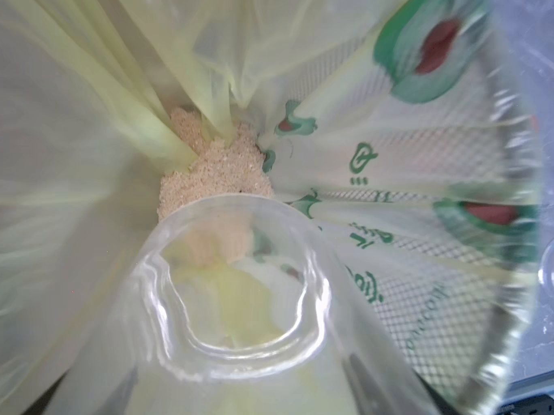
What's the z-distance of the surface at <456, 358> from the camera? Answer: around 120 mm
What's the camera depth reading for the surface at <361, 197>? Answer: around 174 mm
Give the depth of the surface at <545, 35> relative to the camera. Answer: around 447 mm
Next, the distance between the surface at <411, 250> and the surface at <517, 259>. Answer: around 40 mm
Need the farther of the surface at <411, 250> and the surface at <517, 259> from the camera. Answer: the surface at <411, 250>
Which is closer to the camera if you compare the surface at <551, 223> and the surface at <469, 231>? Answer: the surface at <469, 231>
